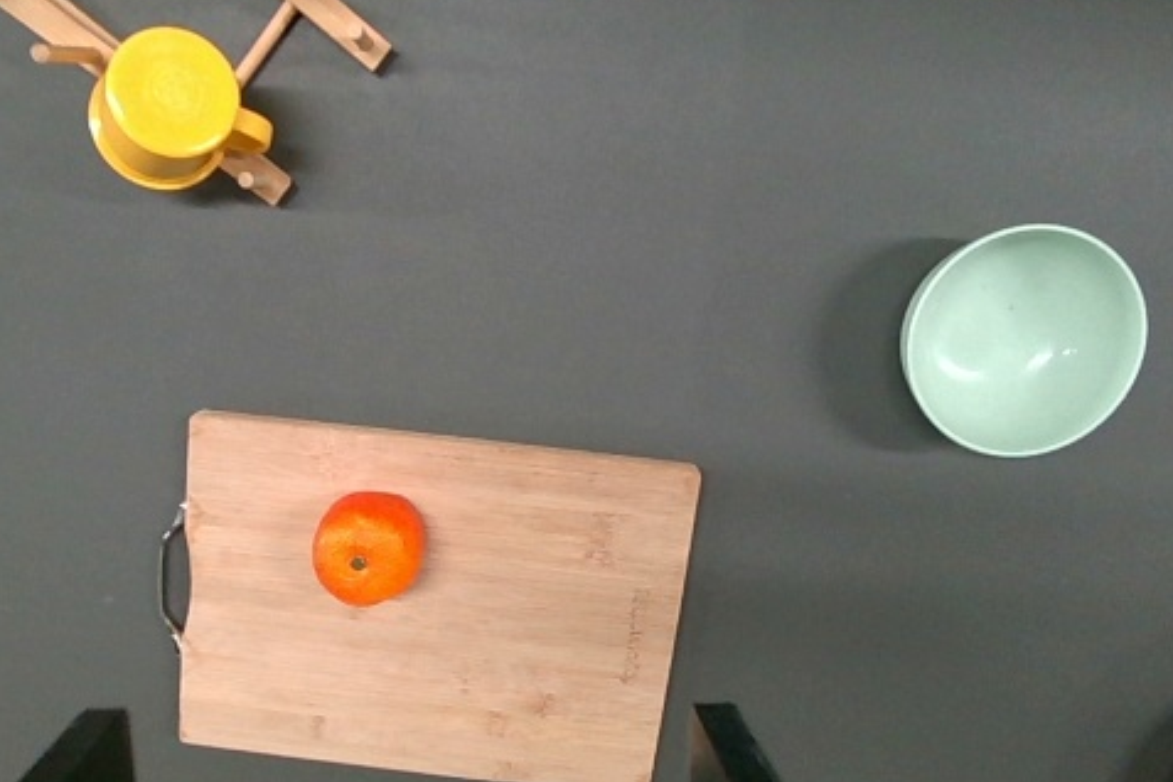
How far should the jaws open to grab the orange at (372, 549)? around 69 millimeters
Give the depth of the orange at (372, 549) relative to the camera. around 570 millimeters
